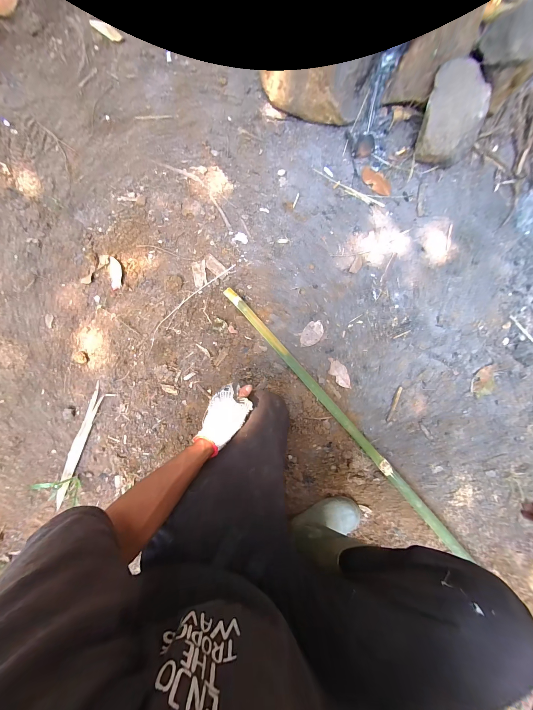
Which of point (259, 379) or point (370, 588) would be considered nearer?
point (370, 588)

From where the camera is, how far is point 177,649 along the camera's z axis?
0.186 meters

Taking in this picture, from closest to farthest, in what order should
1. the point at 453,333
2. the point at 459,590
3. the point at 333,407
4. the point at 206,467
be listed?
the point at 459,590
the point at 206,467
the point at 333,407
the point at 453,333

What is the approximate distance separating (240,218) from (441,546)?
3.289ft

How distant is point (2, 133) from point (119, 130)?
1.040 ft

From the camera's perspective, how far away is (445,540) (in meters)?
0.622

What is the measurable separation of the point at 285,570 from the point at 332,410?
347mm

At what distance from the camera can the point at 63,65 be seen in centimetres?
71.5

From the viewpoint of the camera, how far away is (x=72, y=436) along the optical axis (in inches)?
24.52

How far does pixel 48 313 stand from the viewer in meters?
0.659

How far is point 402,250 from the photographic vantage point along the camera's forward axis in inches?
28.15

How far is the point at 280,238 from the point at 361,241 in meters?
0.237

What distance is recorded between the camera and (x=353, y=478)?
66.7 centimetres

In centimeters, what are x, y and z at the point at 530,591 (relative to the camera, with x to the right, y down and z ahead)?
(65.9, 59.3, 63.1)

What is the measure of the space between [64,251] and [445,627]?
1004 mm

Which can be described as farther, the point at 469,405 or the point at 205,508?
the point at 469,405

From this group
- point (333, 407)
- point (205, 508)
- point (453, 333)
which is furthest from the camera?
point (453, 333)

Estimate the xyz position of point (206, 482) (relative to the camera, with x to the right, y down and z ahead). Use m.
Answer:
(-0.098, 0.209, 0.414)

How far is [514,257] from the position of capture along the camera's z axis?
0.757 m

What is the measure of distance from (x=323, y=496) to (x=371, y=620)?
1.225 ft

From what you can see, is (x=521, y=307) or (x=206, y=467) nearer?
(x=206, y=467)

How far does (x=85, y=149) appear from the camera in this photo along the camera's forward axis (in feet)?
2.273

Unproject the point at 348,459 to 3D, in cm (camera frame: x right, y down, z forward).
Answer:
(21.2, 27.2, 65.5)
